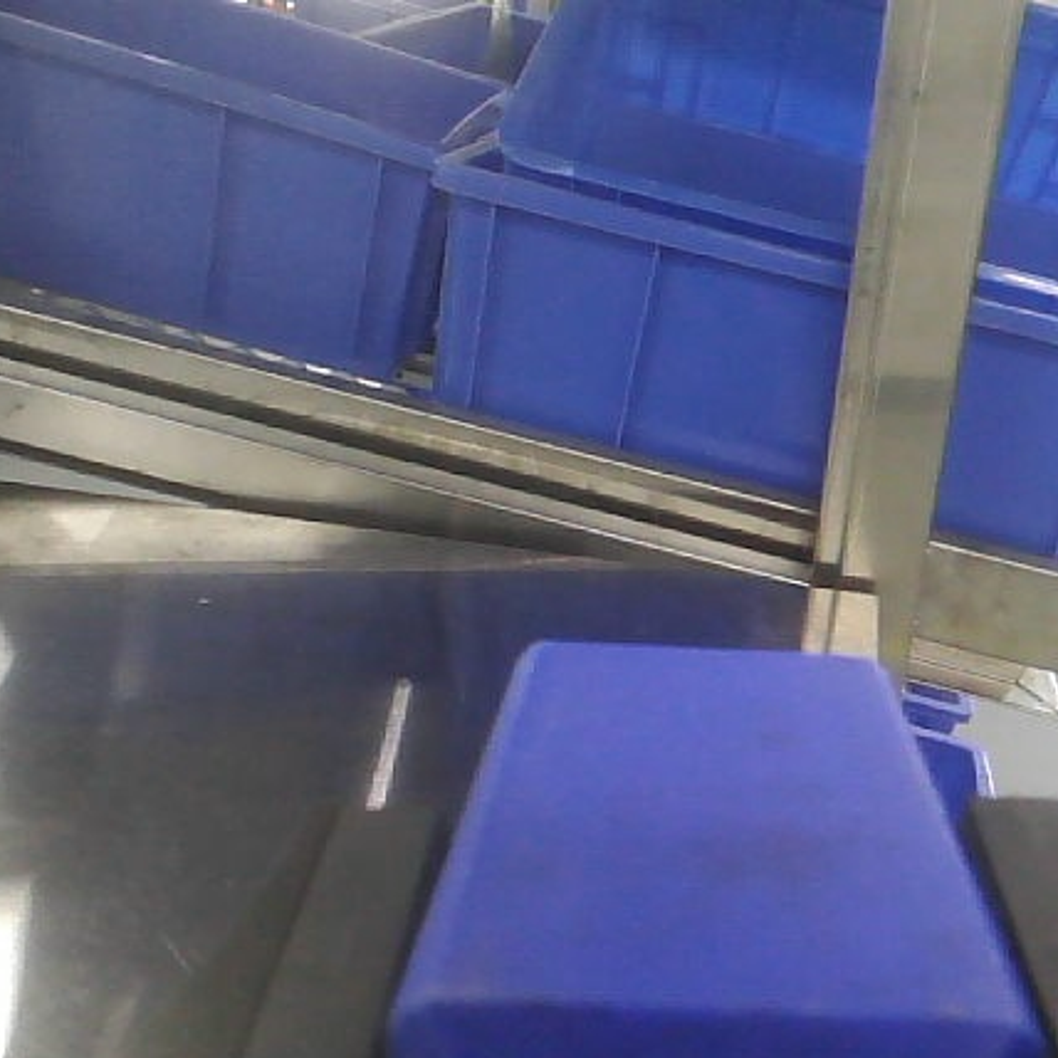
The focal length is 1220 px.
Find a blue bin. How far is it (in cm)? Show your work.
Position in the image: (710, 962)
Endpoints: (431, 914), (992, 914)
Span in the image = 992 - 431 = 561 px
Physical span ≈ 3.9 cm
Depth = focal length × physical span / span in the image = 1220 × 3.9 / 561 = 8.5 cm
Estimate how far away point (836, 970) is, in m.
0.079
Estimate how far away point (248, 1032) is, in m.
0.081
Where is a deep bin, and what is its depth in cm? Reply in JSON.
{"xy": [666, 339], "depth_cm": 76.2}
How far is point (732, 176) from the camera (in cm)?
100.7
